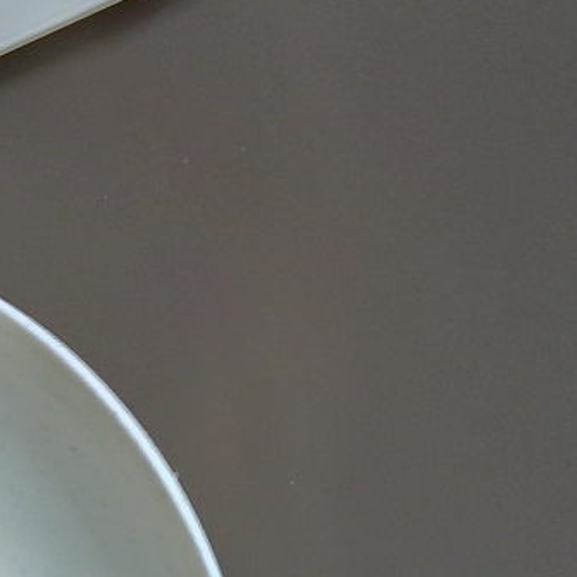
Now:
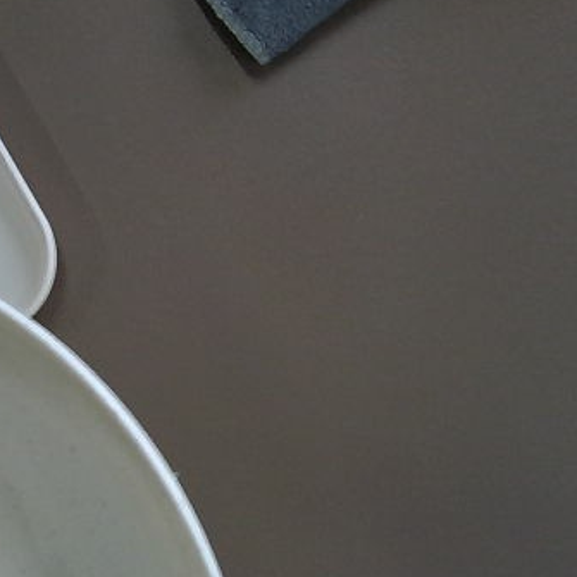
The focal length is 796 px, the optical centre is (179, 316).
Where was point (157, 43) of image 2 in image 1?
out of view
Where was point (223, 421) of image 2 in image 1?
[374, 132]
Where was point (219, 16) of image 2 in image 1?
out of view
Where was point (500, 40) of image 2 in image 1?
out of view
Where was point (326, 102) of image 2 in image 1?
out of view
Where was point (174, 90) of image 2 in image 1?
out of view
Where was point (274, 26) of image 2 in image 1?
out of view
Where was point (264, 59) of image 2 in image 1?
out of view
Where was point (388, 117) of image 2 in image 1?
out of view
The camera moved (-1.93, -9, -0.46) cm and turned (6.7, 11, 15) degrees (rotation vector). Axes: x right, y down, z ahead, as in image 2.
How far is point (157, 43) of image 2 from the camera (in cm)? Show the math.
Same point in image 1: out of view, so can't triangulate
Depth by eye: about 33.8 cm
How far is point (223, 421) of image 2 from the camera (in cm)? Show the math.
Same point in image 1: (374, 132)
Lens distortion: small
With the camera's turn undone = (374, 132) rotated by (-6.7, -11, -15) degrees = (177, 208)
Disparity in y = 208 - 421 = -213 px
Pixels from centre = 208 - 316 = -108 px
Depth = (focal length * move down - pixels from centre * move ahead) / disparity = (796 * (-9) - (-108) * (-0.46)) / (-213) = (-7164 - 49.68) / (-213) = -7213.68 / (-213) = 33.9 cm
